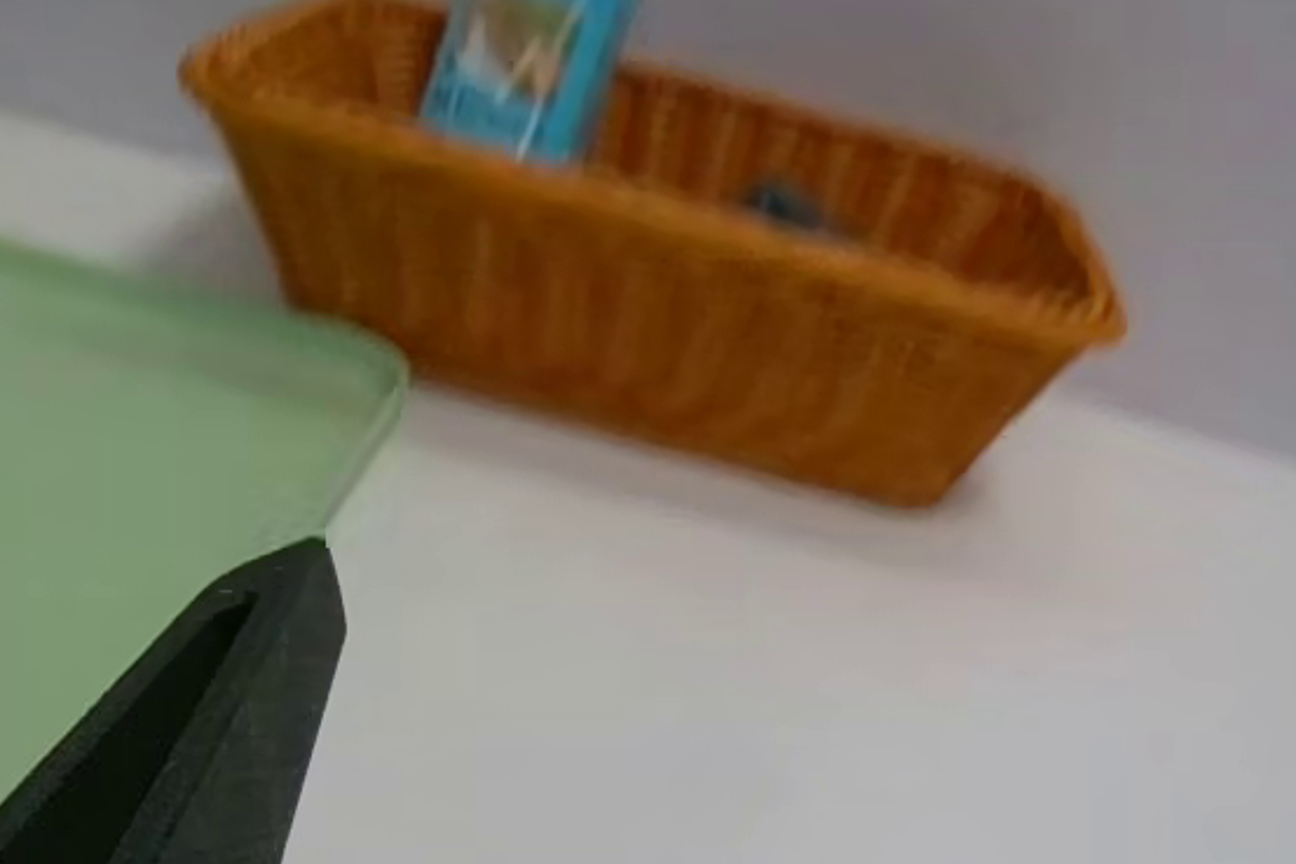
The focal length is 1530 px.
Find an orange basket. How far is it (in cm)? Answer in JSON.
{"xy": [594, 293], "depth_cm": 46.1}
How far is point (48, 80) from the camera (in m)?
0.610
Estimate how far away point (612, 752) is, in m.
0.352
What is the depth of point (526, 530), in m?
0.430
